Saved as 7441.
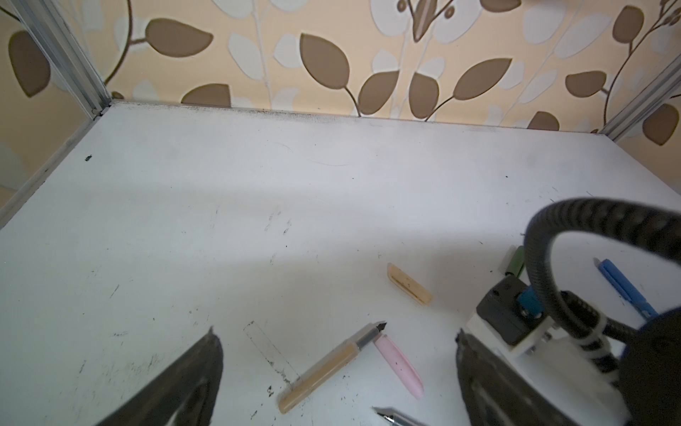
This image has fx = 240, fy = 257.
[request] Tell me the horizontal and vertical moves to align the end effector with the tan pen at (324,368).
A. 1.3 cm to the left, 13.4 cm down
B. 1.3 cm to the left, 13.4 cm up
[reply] A.
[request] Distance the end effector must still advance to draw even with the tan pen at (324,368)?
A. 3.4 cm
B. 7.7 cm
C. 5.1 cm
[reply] B.
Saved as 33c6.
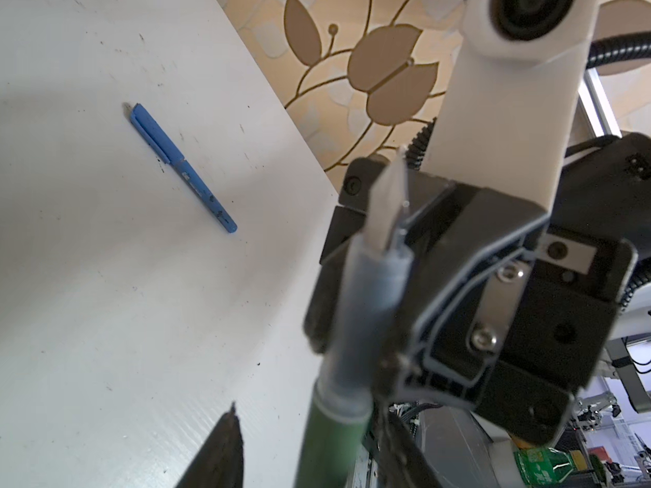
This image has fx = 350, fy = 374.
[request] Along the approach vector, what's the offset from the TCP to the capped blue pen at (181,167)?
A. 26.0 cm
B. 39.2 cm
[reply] A.
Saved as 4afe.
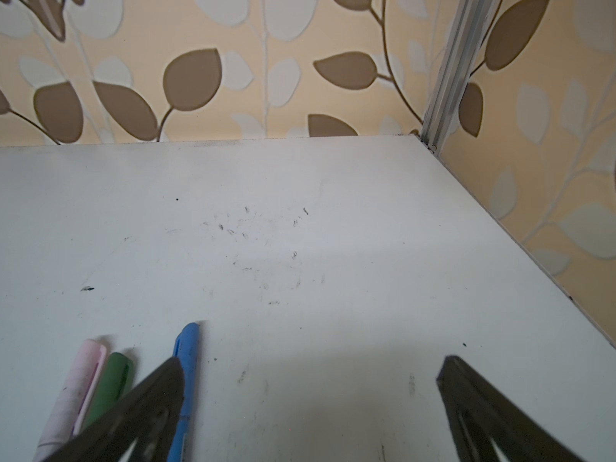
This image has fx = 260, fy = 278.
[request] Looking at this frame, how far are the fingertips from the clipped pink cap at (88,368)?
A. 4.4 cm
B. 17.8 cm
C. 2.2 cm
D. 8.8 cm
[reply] B.
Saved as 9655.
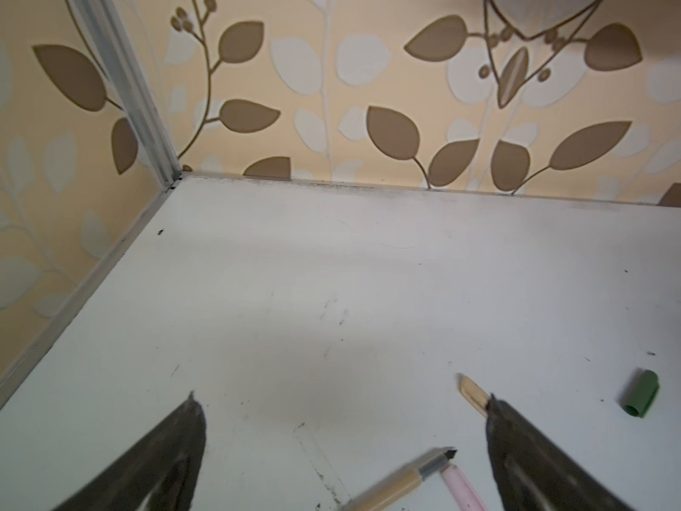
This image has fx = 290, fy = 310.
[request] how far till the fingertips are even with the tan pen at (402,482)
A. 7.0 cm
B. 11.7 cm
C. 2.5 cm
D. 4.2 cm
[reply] A.
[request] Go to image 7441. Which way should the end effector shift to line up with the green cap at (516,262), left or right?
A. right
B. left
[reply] A.
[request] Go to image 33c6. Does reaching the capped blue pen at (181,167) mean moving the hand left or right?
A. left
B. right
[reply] A.
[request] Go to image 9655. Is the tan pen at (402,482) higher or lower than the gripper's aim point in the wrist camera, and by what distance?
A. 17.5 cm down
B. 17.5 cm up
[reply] A.
